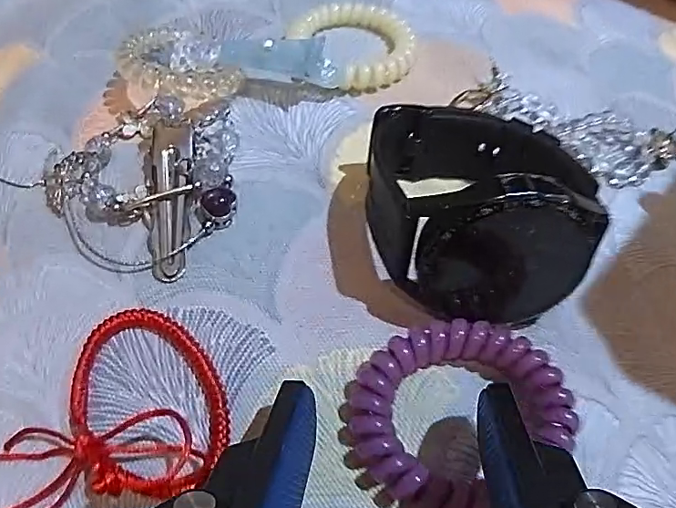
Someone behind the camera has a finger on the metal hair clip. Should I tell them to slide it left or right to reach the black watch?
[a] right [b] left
[a] right
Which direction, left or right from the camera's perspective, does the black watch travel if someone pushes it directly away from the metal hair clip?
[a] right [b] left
[a] right
